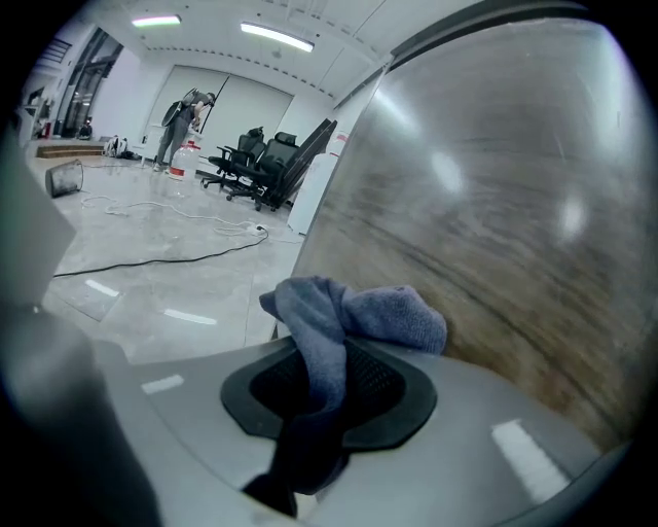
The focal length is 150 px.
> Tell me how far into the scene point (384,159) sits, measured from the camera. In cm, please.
12.6 centimetres
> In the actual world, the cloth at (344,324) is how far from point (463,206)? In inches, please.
3.9 inches
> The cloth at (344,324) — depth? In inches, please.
3.9 inches
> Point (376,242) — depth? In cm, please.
11.6 centimetres
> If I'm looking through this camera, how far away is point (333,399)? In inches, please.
3.2 inches
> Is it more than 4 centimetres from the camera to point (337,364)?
Yes
